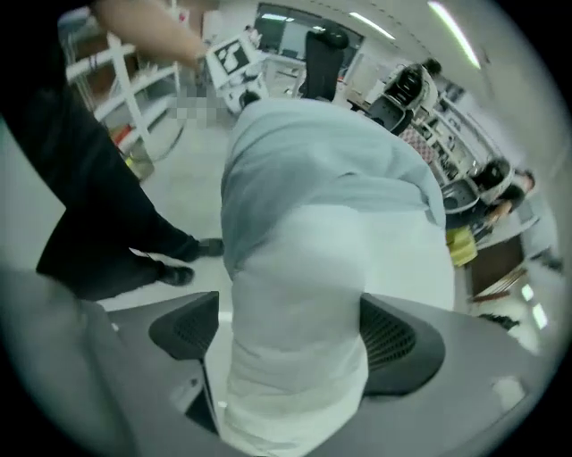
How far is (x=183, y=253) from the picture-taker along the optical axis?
615mm

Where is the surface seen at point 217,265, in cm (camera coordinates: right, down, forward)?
(-41.5, 22.4, 75.4)

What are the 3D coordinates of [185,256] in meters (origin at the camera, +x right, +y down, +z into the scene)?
(-0.556, 0.154, 0.637)

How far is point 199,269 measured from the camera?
2.343 ft

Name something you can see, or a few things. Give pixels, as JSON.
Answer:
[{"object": "white pillow", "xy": [304, 269]}]

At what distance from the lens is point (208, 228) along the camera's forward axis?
0.814m

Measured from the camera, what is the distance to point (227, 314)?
0.673m

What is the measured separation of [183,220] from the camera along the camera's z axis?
782 mm

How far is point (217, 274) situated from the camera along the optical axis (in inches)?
29.04

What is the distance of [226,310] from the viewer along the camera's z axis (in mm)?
682

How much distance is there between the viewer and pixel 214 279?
0.722m
